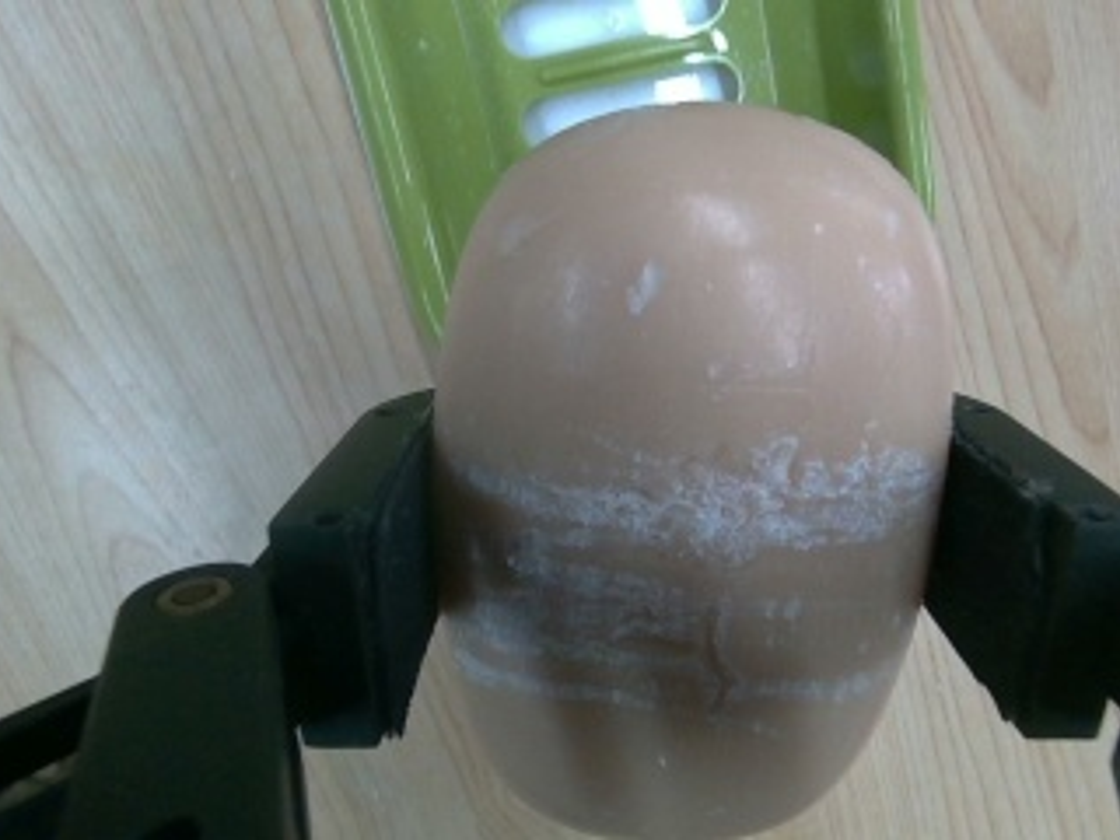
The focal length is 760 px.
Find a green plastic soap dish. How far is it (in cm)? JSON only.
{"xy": [477, 75], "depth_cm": 14.5}
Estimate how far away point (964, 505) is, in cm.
8.3
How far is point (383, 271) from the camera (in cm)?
15.8
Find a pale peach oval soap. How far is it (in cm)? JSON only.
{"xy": [698, 393], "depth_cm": 6.9}
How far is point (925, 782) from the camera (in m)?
0.206
